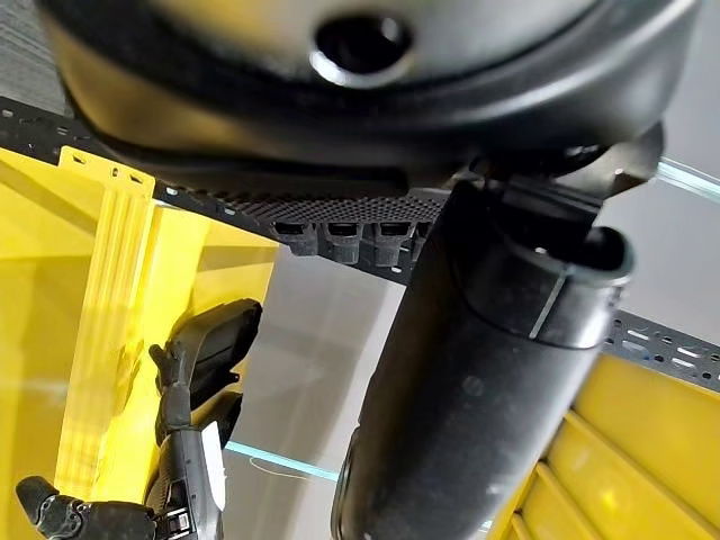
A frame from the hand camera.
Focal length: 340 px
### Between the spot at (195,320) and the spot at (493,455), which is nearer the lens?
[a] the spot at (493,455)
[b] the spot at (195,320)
a

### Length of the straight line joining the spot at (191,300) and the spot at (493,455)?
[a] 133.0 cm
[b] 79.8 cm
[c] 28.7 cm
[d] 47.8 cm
d

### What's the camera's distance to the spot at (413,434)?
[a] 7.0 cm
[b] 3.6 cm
a

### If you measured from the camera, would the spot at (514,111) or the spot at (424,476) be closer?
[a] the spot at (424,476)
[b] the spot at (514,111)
b

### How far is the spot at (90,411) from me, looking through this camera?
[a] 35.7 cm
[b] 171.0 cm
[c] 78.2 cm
a

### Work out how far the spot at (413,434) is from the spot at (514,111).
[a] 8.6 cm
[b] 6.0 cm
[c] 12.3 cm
b

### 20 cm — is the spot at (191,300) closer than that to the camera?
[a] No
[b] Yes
a

